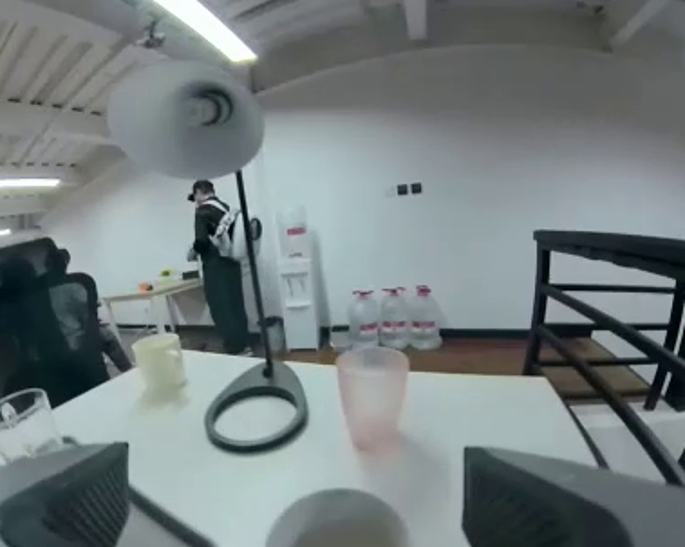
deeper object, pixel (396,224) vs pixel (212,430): pixel (396,224)
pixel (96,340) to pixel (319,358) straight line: 1.74 metres
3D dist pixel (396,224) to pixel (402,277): 0.46 metres
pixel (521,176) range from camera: 2.10 metres
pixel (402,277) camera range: 2.45 metres
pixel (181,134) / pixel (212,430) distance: 0.34 metres
